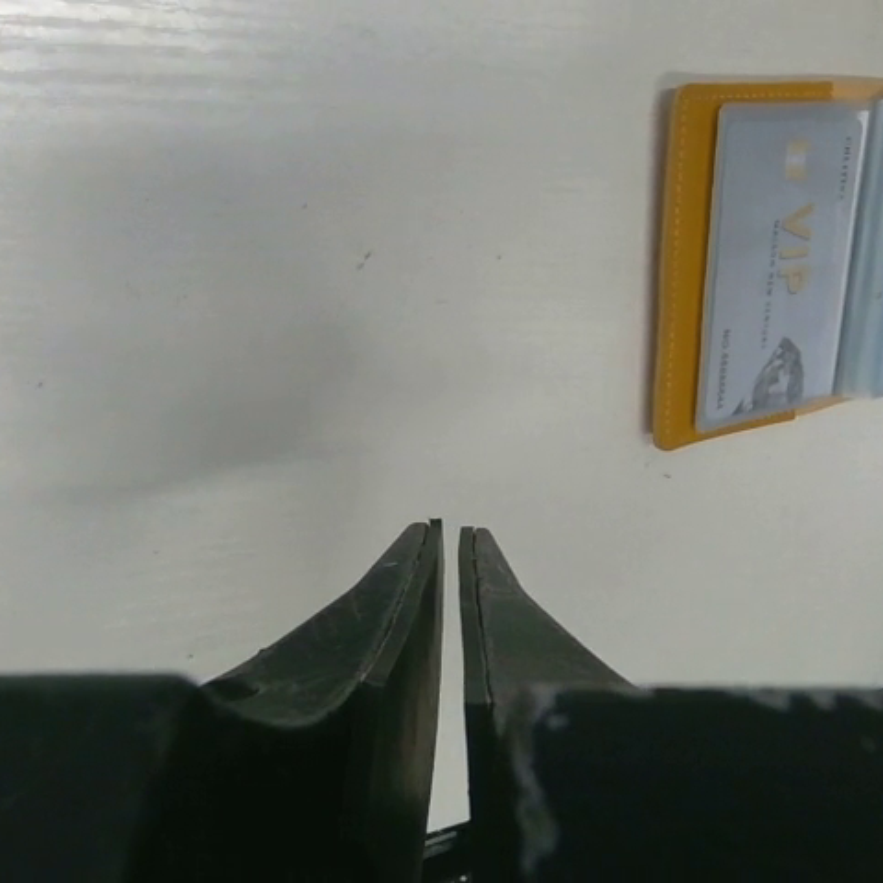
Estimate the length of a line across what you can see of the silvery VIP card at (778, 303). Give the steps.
Physical size ≈ 9.1 cm
Edges: (770, 412), (794, 104)
Size in the image = sqrt((794 - 770)^2 + (412 - 104)^2) = 309 px
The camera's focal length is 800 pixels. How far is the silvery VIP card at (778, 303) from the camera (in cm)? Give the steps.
Distance from the camera = focal length * physical size / size in the image = 800 * 9.1 / 309 = 23.6 cm
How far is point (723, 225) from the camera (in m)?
0.22
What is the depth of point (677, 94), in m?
0.21
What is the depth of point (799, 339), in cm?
25.1
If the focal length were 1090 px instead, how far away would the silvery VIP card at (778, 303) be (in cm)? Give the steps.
Distance from the camera = focal length * physical size / size in the image = 1090 * 9.1 / 309 = 32.1 cm
